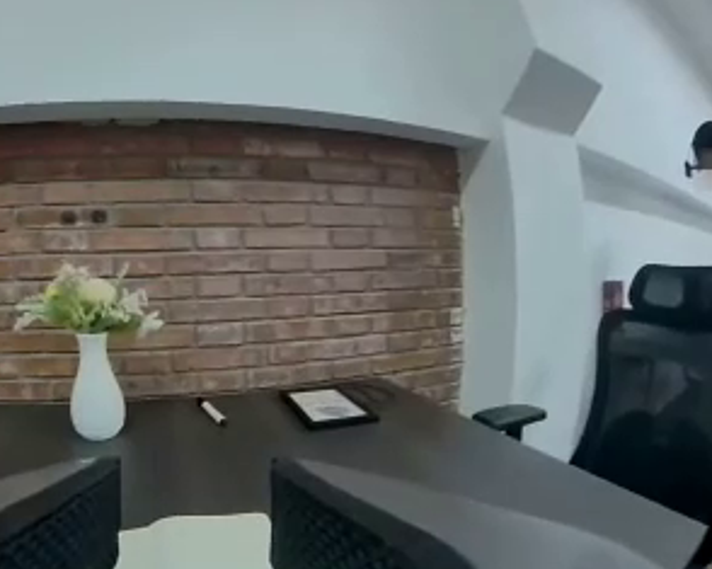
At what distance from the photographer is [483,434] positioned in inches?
28.56

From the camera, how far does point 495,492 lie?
0.526 meters

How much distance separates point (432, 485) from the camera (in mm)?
540

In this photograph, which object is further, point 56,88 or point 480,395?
point 480,395

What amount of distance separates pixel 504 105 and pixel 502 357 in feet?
2.337

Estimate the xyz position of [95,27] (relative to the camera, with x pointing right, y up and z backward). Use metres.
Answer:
(-0.483, 0.561, -0.532)

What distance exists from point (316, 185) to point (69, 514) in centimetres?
96.2

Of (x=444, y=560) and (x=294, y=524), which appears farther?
(x=294, y=524)

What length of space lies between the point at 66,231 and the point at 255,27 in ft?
2.135

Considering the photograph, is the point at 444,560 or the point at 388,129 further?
the point at 388,129

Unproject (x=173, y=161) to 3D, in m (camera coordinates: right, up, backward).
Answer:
(-0.410, 0.301, -0.760)

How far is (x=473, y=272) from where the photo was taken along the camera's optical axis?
1235 millimetres

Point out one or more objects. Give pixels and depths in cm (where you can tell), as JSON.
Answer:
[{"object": "tablet", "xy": [330, 407], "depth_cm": 79.4}, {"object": "black office chair", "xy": [659, 376]}]

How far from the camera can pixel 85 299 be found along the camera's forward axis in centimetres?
48.4

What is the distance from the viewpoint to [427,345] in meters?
1.185

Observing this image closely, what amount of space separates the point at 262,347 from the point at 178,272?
0.287 m

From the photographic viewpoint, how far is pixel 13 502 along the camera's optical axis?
0.140 feet

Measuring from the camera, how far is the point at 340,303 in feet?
3.318
